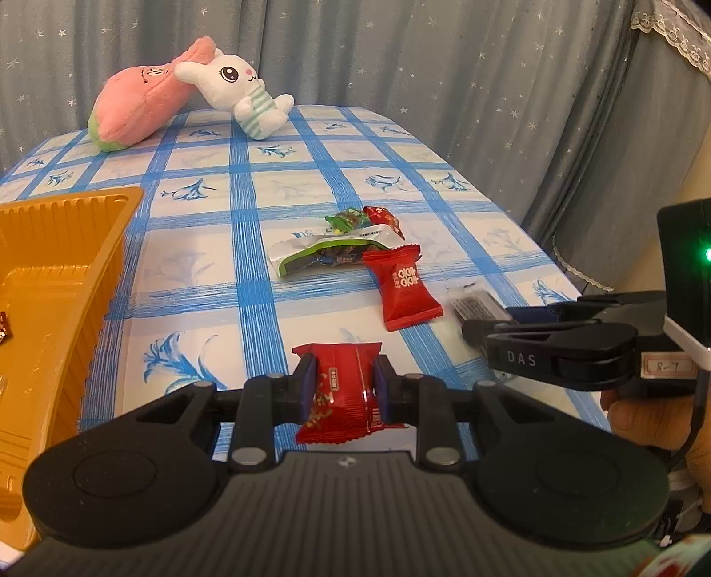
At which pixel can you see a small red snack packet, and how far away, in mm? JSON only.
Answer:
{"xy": [342, 400], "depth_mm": 126}

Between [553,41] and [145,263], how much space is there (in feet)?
3.950

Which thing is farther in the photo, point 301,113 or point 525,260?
point 301,113

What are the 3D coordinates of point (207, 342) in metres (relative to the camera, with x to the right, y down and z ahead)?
(-0.097, 0.043, 0.215)

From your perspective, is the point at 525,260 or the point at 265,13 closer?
the point at 525,260

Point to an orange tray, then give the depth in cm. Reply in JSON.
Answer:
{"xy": [67, 231], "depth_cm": 21.8}

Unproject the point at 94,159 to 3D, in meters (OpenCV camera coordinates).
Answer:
(-0.402, -0.194, 0.391)

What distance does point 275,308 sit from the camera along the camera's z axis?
247 millimetres

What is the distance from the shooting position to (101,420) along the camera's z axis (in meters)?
0.154

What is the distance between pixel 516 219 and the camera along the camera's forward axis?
112.3 centimetres

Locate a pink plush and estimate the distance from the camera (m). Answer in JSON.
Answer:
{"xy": [138, 107], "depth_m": 0.364}

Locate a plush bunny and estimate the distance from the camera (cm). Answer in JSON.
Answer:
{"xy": [240, 89], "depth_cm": 40.6}

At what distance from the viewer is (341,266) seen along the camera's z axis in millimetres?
294

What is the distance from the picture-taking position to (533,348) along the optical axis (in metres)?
0.152

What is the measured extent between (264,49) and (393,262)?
0.631 metres

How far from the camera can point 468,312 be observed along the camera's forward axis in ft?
0.817

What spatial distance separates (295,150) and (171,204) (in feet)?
0.698

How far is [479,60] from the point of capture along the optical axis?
0.774 m

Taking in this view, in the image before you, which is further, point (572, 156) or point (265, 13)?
point (572, 156)

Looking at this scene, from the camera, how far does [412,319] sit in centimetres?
25.0

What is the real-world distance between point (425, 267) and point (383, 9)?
698mm
